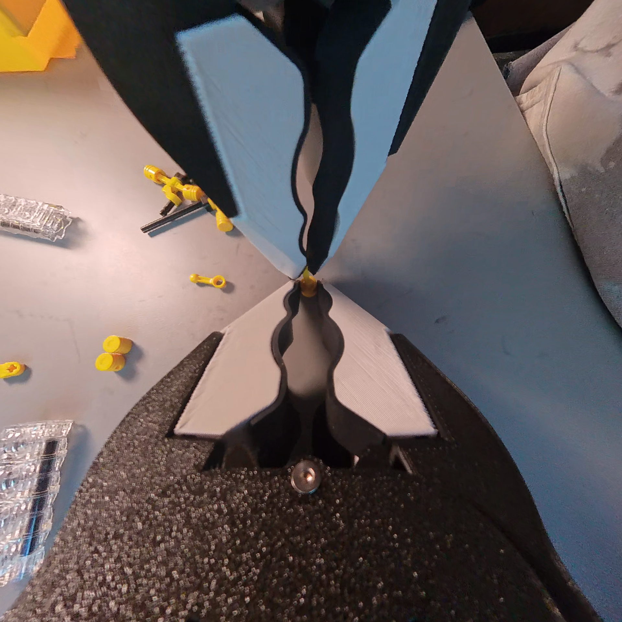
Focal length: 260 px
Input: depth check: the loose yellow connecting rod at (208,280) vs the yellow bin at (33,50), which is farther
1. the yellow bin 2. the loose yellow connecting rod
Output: 1. the yellow bin
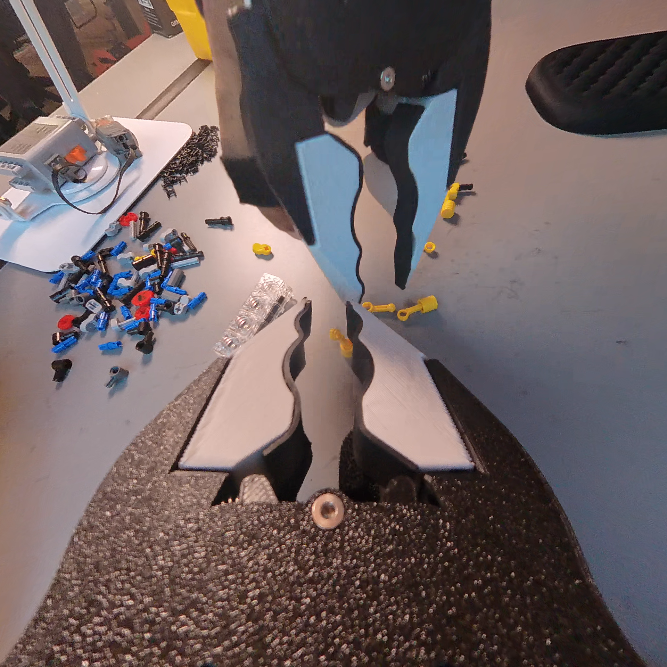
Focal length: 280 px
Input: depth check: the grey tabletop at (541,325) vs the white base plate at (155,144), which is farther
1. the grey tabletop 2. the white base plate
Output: 2. the white base plate
